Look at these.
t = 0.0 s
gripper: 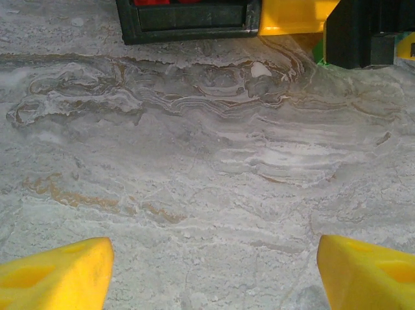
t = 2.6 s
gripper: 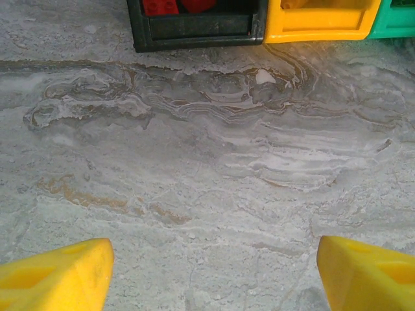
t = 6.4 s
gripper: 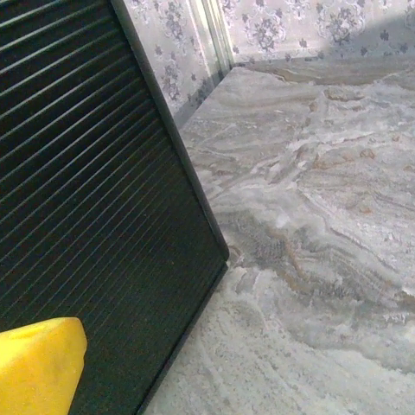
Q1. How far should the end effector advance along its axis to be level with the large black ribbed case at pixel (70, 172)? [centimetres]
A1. 5.2 cm

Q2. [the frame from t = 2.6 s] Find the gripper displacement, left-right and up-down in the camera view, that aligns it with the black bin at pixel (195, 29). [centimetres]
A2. left by 1.7 cm, up by 7.6 cm

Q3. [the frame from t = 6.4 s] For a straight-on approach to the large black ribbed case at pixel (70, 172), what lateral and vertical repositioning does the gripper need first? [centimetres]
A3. left by 6.9 cm, up by 2.9 cm

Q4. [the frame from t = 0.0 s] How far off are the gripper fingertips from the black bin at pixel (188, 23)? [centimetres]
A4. 19.1 cm

